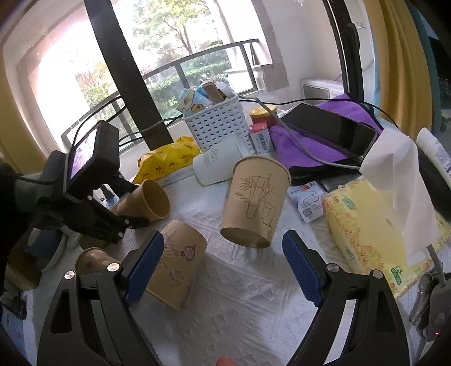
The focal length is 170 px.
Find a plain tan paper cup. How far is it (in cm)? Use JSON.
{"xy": [260, 182], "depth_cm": 17.1}
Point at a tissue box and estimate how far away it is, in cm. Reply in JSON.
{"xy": [364, 231], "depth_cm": 10.0}
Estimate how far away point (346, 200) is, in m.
0.127
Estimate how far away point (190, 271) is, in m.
0.156
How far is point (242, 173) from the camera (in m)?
0.186
